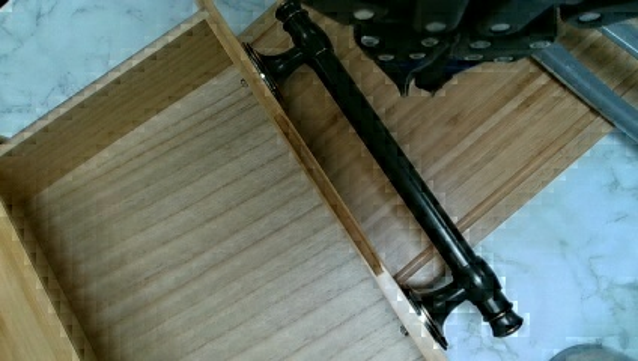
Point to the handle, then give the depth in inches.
[391, 172], 14.1 inches
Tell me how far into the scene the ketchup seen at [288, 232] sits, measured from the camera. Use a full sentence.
I can't see the ketchup here.
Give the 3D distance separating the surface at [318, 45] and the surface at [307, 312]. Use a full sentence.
A string stretched from the surface at [318, 45] to the surface at [307, 312] would measure 9.0 inches.
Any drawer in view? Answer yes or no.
Yes
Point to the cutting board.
[482, 136]
